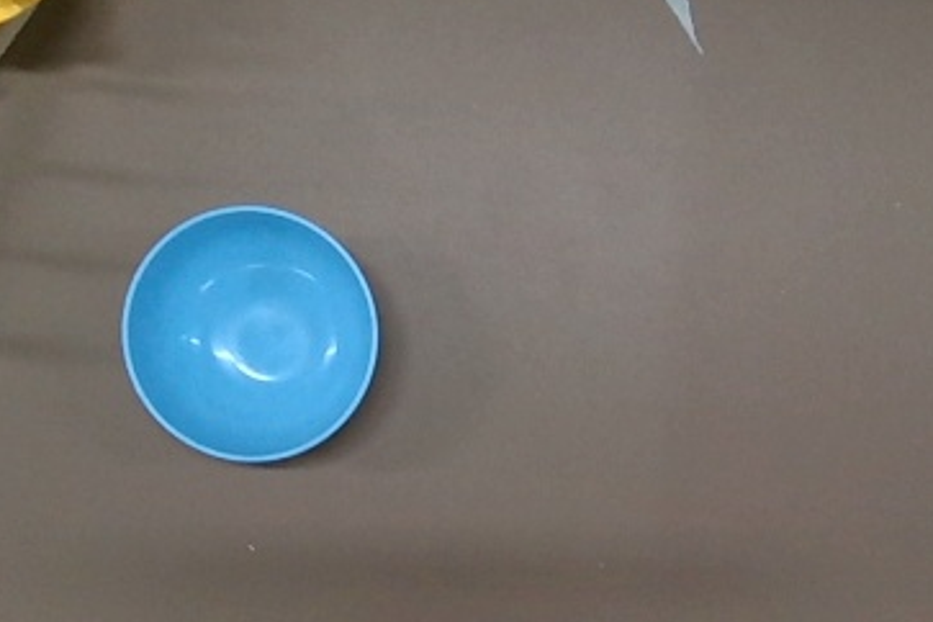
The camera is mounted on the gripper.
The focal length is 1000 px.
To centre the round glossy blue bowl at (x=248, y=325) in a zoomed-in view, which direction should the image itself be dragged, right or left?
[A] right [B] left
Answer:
[A] right
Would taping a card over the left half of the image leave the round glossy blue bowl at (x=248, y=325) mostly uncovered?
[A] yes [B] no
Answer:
[B] no
